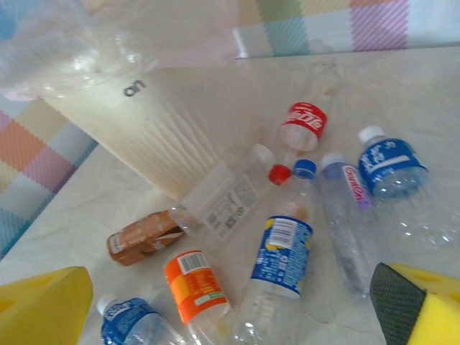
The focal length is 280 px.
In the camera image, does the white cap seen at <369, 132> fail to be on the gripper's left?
yes
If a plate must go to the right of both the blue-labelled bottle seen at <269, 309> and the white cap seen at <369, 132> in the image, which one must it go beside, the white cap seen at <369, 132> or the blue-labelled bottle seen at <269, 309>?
the white cap
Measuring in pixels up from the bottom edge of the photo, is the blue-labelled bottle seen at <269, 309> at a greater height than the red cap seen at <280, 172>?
no
